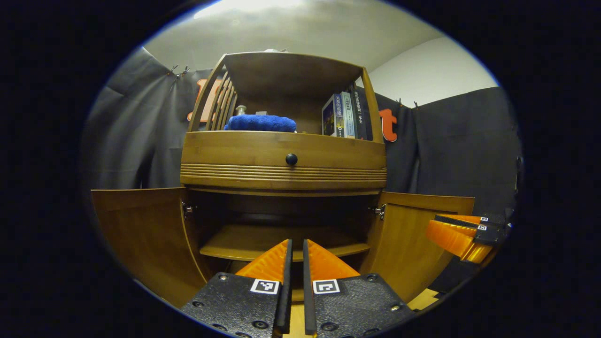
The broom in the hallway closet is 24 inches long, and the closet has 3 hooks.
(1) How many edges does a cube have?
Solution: Twelve edges
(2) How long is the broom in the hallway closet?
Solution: The broom is 24 inches long.
(3) How much distance separates the camera from the surface at (344, 63)? Tell me briefly.
Solution: 16.4 in.
(4) Between the surface at (299, 83) and the surface at (343, 157), which is at greater depth? Tell me briefly.
Solution: The surface at (299, 83) lies farther out.
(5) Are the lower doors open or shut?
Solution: The lower doors are open.
(6) Which is at a greater distance from the camera, the shoe cabinet at (281, 159) or the surface at (256, 74)? Tell me briefly.
Solution: That would be the surface at (256, 74).
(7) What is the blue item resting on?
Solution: The blue item is resting on the open upper shelf of the wooden cabinet, above the drawer.
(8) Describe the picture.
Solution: A fisheye view shows a gripper with orange and black fingers in front of a wooden cabinet holding books and a blue item, with dark cloth hung behind it.
